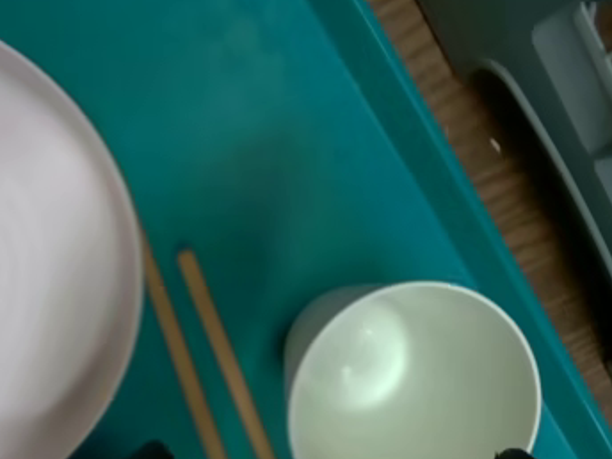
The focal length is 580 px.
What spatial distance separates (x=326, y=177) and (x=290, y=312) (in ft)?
0.190

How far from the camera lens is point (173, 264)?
23.1 cm

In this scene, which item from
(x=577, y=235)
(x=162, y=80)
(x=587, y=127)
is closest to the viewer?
(x=587, y=127)

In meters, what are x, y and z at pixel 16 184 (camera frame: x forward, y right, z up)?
(0.216, -0.105, 0.016)

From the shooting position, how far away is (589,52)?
192mm

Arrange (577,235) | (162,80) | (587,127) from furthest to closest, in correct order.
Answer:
(577,235) → (162,80) → (587,127)

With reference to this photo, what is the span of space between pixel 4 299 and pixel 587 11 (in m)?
0.227

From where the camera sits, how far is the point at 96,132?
20.7 centimetres

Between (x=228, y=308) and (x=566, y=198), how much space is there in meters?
0.149

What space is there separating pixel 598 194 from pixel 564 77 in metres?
0.047

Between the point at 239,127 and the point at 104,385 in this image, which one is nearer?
the point at 104,385

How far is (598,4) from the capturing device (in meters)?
0.196

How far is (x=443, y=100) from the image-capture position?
0.823 feet

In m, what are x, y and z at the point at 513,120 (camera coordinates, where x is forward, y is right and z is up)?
(0.252, 0.091, 0.048)

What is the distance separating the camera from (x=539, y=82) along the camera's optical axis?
21.1cm

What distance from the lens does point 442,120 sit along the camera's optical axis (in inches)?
9.87

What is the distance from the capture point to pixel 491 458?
0.172m

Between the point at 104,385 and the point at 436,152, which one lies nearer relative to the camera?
the point at 104,385

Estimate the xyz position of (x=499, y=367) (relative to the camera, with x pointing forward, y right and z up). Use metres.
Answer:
(0.178, 0.062, -0.044)

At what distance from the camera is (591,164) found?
0.211m

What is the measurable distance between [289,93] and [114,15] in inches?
2.81

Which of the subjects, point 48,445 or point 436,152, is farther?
point 436,152

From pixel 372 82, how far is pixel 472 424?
139mm
